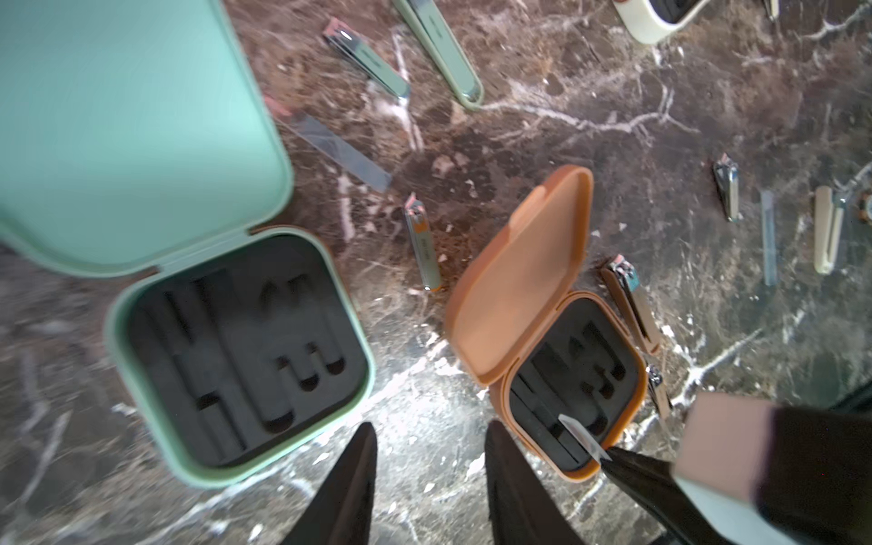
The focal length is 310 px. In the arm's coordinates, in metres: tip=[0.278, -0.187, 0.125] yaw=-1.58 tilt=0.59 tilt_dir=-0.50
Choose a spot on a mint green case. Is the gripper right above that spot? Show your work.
Mint green case: pixel (146, 167)
Spot straight below the gripper: (378, 356)
Error right in the picture ≈ -0.104 m
Error up in the picture ≈ 0.091 m
Picture right, in the arm's axes = (cos(yaw), sin(yaw)) = (cos(-1.58), sin(-1.58)) = (-0.009, -1.000)
Picture up, in the arm's axes = (-sin(yaw), cos(yaw)) = (1.000, -0.009)
Move = error right × picture right + error up × picture up = -0.104 × (-0.009, -1.000) + 0.091 × (1.000, -0.009) = (0.092, 0.103) m
Target = tip + move = (0.278, -0.187) + (0.092, 0.103) = (0.370, -0.084) m
Length of the move = √(0.092² + 0.103²) = 0.138 m
Lined up (within 0.02 m)? 0.138 ≥ 0.02, so no
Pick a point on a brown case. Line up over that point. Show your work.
Brown case: pixel (513, 296)
Spot straight below the gripper: (378, 356)
Error right in the picture ≈ 0.077 m
Error up in the picture ≈ 0.037 m
Picture right, in the arm's axes = (cos(yaw), sin(yaw)) = (cos(-1.58), sin(-1.58)) = (-0.009, -1.000)
Picture up, in the arm's axes = (-sin(yaw), cos(yaw)) = (1.000, -0.009)
Move = error right × picture right + error up × picture up = 0.077 × (-0.009, -1.000) + 0.037 × (1.000, -0.009) = (0.036, -0.077) m
Target = tip + move = (0.278, -0.187) + (0.036, -0.077) = (0.314, -0.264) m
Length of the move = √(0.036² + (-0.077)²) = 0.085 m
Lined up already (within 0.02 m)? 0.085 ≥ 0.02, so no
